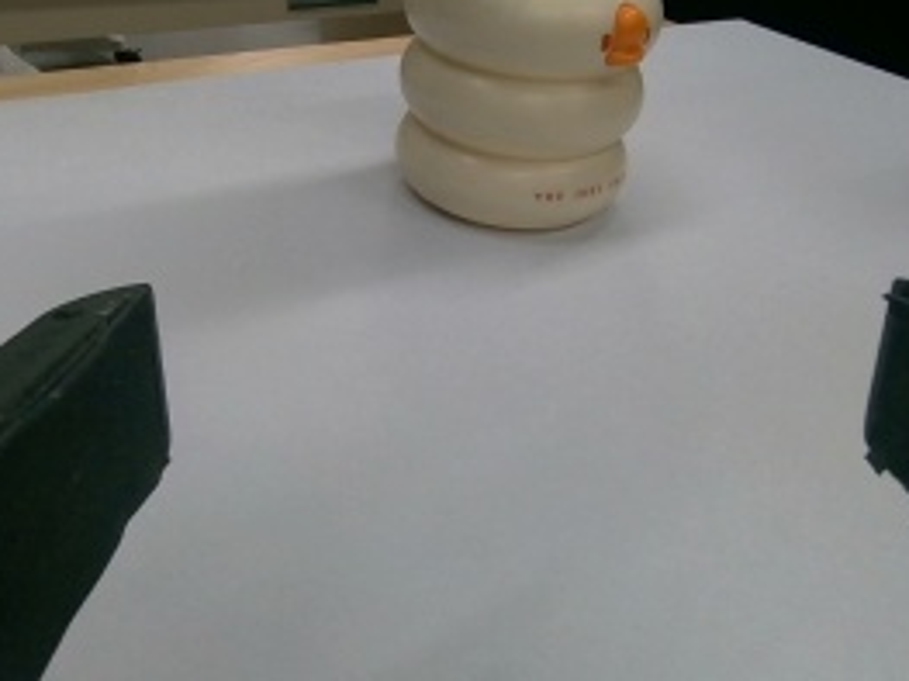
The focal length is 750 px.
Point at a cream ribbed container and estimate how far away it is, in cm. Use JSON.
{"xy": [530, 46], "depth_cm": 26.7}
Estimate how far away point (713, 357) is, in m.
0.257
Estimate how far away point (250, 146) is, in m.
0.363
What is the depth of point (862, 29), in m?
1.333
